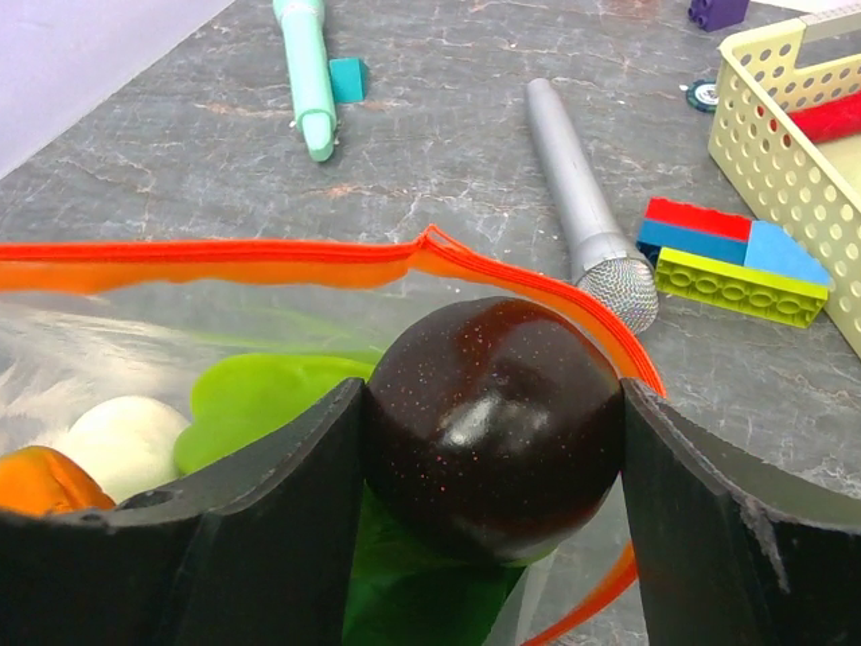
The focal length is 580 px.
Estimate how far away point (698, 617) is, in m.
0.09
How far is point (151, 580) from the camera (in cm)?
5.3
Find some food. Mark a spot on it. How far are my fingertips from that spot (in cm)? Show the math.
Where the fingertips would meet: at (495, 390), depth ≈ 15.0 cm
Food: at (494, 396), depth ≈ 12.0 cm
Forward = object depth - fingertip depth = 12.0 - 15.0 = -3.0 cm
Right of the fingertips ≈ 0.0 cm
Down from the fingertips ≈ -0.2 cm
Straight-line distance = √(forward² + right² + down²) = √((-3.0)² + 0.0² + (-0.2)²) = 3.0 cm
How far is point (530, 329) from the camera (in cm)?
13.3
